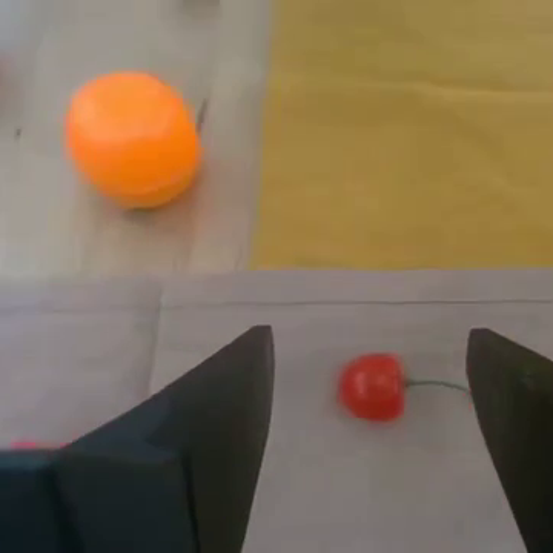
how far from the stem at pixel (435, 383) are the gripper tips right now
A rough figure will do.

10cm

